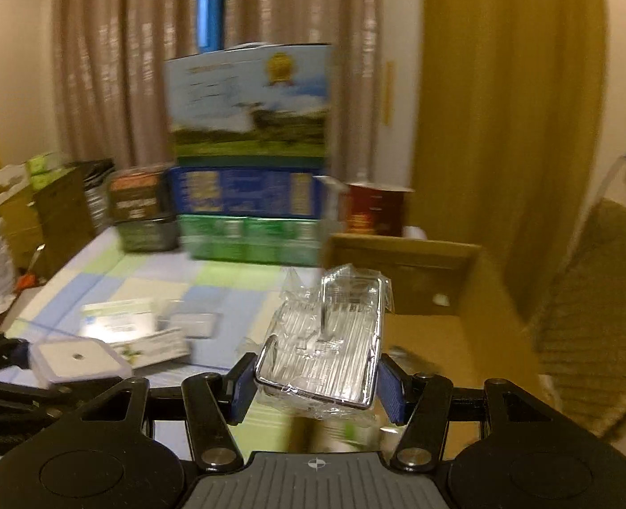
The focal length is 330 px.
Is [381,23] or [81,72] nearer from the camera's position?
[381,23]

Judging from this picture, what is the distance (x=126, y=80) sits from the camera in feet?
4.442

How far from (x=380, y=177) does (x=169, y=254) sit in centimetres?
90.1

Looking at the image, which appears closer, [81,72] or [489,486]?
[489,486]

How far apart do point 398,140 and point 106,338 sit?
82.5 cm

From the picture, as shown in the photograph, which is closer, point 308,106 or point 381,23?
point 308,106

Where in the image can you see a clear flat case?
(194, 324)

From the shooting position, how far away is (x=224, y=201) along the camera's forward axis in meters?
0.580

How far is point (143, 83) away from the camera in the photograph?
1.362 m

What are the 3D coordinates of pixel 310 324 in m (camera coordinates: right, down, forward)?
(-0.001, 0.031, 0.145)

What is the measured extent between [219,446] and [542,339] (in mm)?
918

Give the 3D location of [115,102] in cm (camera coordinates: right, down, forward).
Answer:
(-101.5, -80.5, 138.0)

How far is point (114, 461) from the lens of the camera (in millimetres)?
46

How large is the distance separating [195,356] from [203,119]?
0.374 meters

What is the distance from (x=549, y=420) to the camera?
2.26 inches

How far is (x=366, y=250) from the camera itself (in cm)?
45.3

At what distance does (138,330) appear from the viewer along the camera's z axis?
1.397 ft

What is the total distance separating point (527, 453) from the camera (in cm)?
4.7
